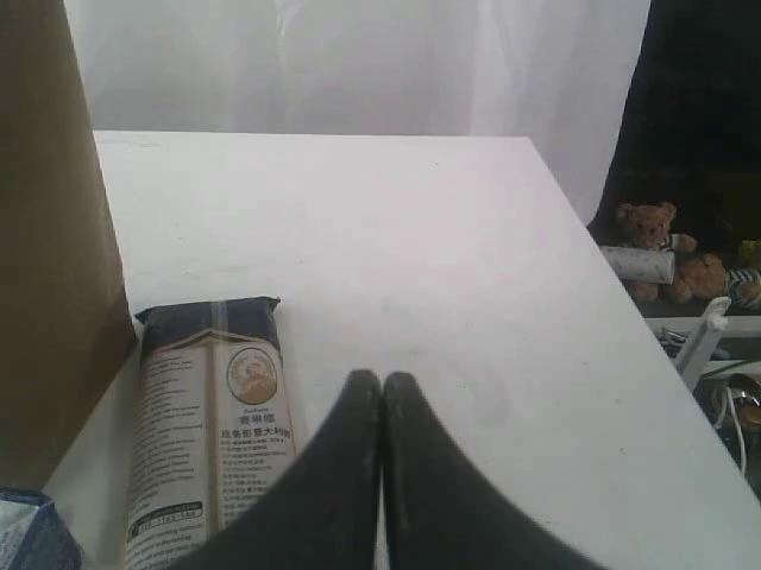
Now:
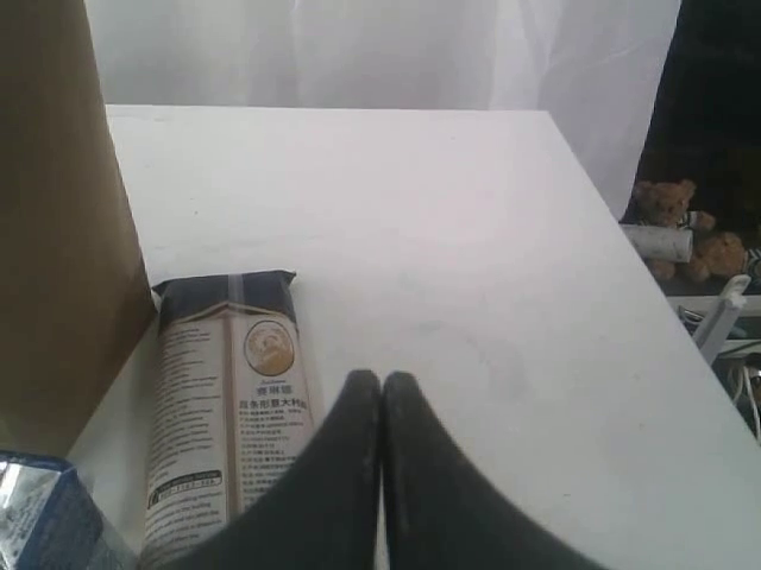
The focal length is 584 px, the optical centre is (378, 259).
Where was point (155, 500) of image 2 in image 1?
[134, 533]
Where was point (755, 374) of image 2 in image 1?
[739, 395]
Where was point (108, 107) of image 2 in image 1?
[97, 133]
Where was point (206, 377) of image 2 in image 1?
[188, 406]
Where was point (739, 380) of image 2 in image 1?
[722, 401]
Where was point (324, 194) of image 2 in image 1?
[308, 219]
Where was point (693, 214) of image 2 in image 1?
[675, 236]
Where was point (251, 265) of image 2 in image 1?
[235, 291]
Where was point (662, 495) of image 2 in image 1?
[645, 521]
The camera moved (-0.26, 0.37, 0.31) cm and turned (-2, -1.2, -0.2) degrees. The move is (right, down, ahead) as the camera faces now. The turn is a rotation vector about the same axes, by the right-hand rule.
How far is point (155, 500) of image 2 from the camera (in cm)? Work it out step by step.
Same point in image 1: (134, 533)
Lens distortion: small
Corrected for the turn = (134, 533) rotated by (2, 1.2, 0.2) degrees = (151, 506)
Shift in y = 506 - 500 = 6 px, too small to triangulate
Depth by eye: about 29.1 cm
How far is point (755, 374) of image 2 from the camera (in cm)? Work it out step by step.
Same point in image 1: (739, 395)
Lens distortion: small
Corrected for the turn = (739, 395) rotated by (2, 1.2, 0.2) degrees = (753, 377)
Shift in y = 377 - 374 = 3 px, too small to triangulate
Depth by eye: about 116.3 cm
